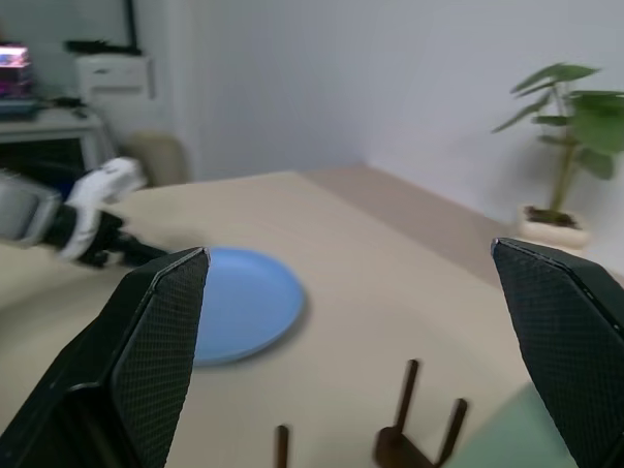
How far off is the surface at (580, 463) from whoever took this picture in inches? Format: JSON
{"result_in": 2.8}
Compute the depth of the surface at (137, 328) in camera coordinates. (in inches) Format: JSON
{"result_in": 2.5}
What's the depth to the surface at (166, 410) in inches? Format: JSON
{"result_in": 2.9}
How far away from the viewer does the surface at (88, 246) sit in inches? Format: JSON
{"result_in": 16.0}
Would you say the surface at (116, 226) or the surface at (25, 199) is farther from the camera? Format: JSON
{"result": "surface at (116, 226)"}
